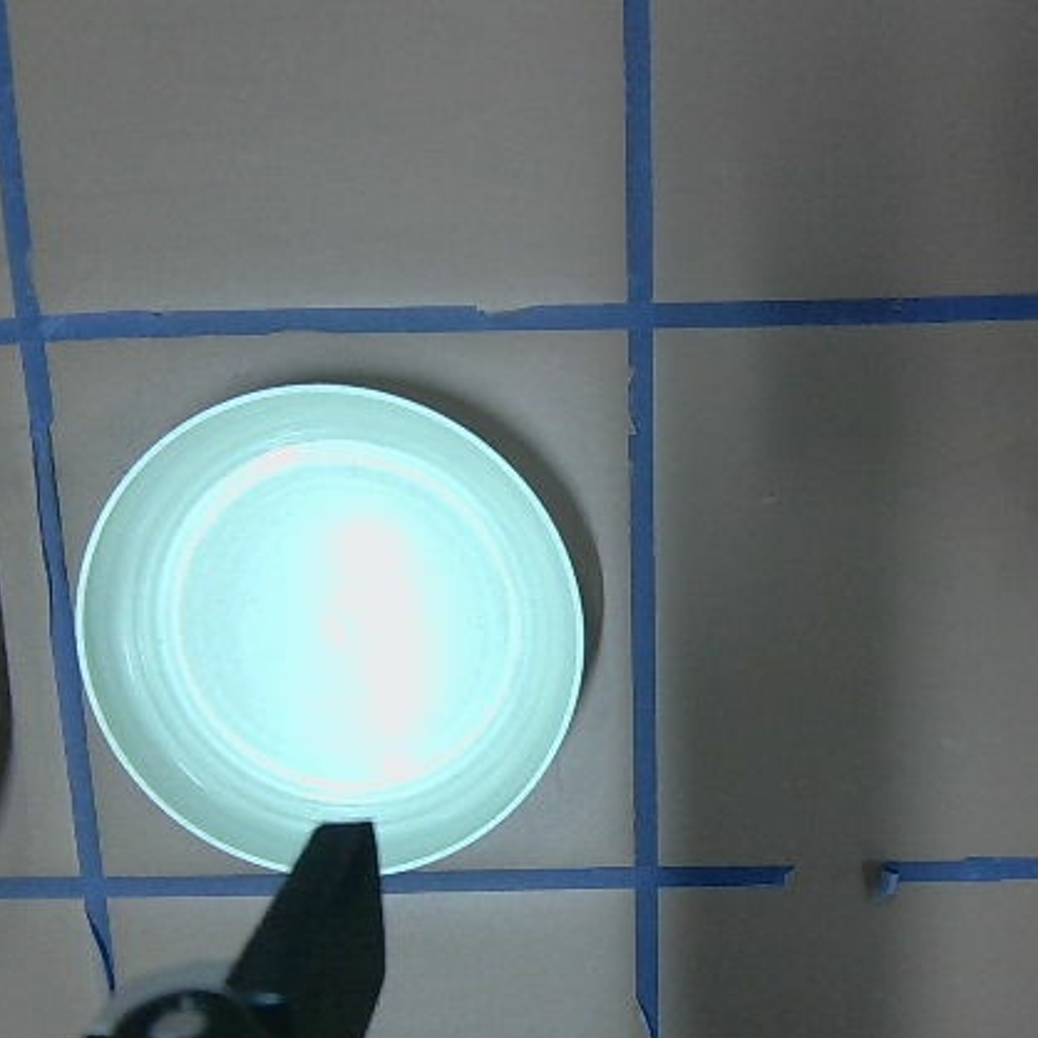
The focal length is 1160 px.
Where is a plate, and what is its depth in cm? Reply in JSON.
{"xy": [333, 624], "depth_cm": 46.9}
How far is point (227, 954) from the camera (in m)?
0.507
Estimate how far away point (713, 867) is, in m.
0.500
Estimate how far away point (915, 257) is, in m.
0.448
